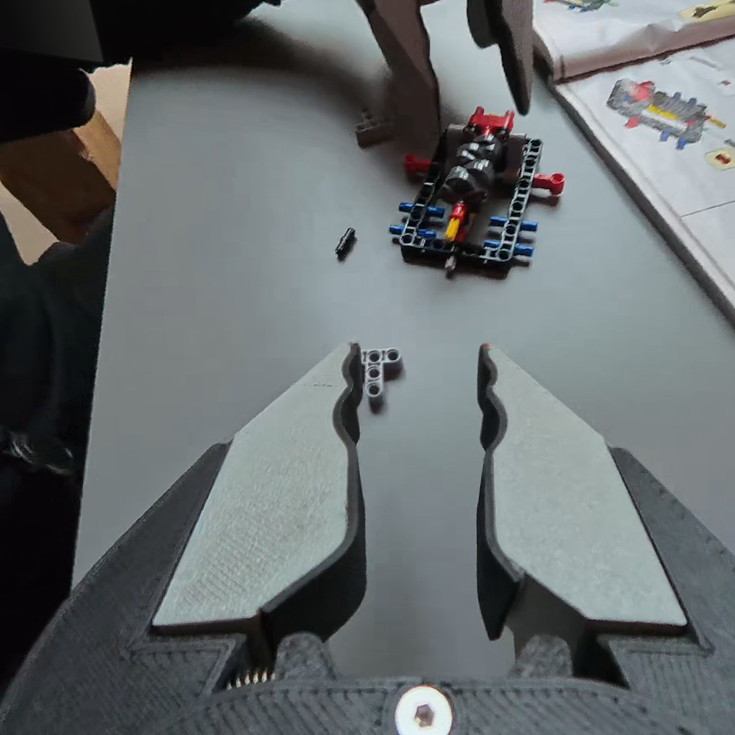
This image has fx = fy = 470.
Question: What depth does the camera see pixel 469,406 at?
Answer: 19.0 cm

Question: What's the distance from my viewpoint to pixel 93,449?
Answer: 21.3 cm

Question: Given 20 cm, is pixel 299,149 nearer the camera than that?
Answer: no

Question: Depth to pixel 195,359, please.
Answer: 22.9 cm

